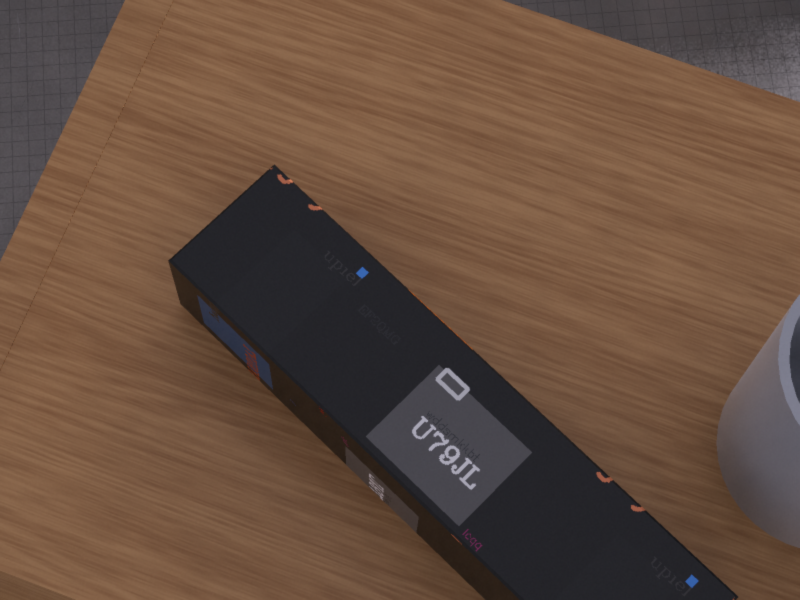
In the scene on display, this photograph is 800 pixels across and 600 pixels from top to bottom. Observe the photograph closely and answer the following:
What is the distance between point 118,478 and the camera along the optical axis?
560 mm

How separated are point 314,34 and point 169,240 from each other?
0.087m

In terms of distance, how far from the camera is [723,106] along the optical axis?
60.6 centimetres

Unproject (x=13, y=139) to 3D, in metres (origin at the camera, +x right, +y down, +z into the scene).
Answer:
(-0.240, -0.100, 1.130)

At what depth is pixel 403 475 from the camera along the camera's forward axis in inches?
20.47

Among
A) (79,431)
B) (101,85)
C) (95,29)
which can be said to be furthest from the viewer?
(95,29)

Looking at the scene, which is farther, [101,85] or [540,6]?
[540,6]

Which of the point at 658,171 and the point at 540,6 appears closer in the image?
the point at 658,171

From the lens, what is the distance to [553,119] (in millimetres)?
603

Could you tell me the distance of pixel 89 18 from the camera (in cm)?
115.9

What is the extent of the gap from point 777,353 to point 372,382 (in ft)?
0.385

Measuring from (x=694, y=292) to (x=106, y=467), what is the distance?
19.5 cm

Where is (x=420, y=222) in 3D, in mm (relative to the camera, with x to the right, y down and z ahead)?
(7, -25, 590)

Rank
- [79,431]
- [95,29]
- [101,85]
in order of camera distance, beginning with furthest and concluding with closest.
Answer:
1. [95,29]
2. [101,85]
3. [79,431]

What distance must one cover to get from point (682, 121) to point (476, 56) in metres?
0.072

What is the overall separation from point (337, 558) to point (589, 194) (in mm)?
145

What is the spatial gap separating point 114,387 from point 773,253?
0.708ft

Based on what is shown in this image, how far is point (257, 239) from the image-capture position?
54.3cm

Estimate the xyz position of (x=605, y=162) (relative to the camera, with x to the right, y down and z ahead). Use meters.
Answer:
(0.068, -0.045, 0.599)

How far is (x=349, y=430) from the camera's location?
0.524m

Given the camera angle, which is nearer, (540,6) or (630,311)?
(630,311)

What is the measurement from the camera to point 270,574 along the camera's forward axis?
0.552 meters

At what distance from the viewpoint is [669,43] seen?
45.75 inches
